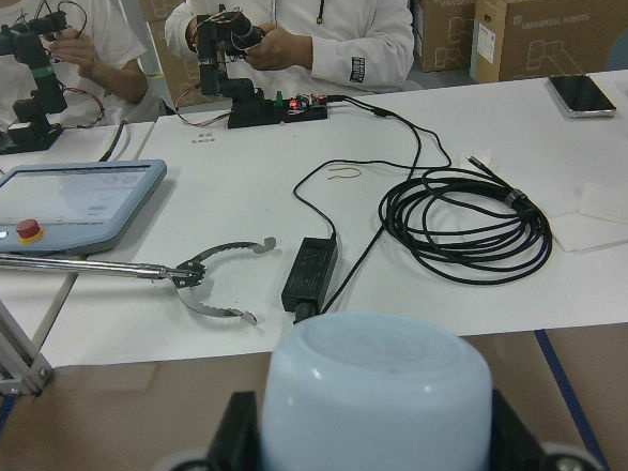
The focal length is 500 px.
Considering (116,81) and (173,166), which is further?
(116,81)

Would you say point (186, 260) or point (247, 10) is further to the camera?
point (247, 10)

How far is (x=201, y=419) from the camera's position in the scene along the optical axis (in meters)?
0.420

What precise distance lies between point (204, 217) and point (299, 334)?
0.653 meters

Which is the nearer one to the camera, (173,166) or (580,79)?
(173,166)

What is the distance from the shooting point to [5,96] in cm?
133.2

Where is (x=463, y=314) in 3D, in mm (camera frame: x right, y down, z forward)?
(172, 91, 569)

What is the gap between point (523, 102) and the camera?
3.086 feet

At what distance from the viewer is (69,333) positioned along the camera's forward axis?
615mm

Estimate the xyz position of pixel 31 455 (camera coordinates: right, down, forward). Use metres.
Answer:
(-0.231, 0.180, 0.411)

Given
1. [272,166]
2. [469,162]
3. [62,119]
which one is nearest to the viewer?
[469,162]

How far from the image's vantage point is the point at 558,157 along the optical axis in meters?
0.784

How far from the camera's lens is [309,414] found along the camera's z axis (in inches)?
4.71

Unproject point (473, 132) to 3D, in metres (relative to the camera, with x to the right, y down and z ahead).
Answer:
(0.282, -0.183, 0.873)

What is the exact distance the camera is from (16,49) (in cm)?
92.1

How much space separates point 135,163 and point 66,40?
0.488m

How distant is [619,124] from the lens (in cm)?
83.9

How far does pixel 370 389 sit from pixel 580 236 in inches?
24.62

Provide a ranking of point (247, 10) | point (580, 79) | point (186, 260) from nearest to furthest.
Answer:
point (186, 260) → point (580, 79) → point (247, 10)

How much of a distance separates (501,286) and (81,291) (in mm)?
539

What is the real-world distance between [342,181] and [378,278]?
0.228 m

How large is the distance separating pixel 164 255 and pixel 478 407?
0.638m

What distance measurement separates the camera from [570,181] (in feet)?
2.400
